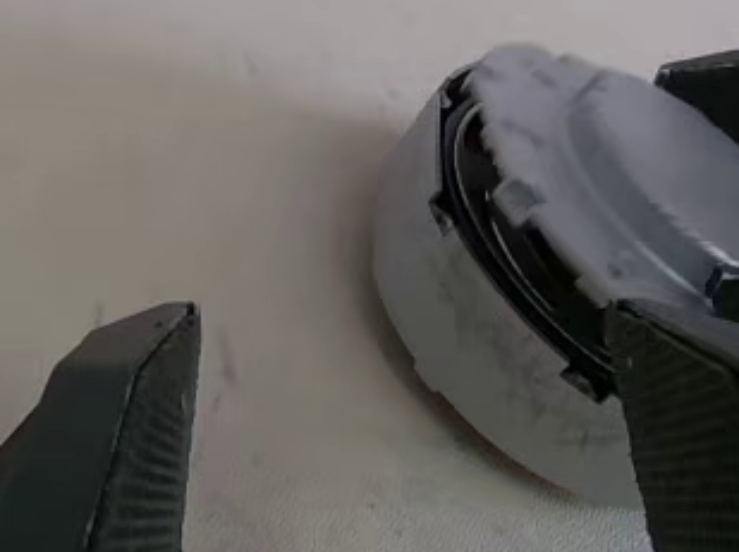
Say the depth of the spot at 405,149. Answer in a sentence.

The camera's distance to the spot at 405,149 comes out to 17.4 cm.

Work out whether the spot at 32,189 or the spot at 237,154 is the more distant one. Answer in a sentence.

Comparing the spot at 237,154 and the spot at 32,189, the more distant object is the spot at 237,154.

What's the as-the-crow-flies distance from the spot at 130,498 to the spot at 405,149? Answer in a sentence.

The distance separating the spot at 130,498 and the spot at 405,149 is roughly 11.1 cm.

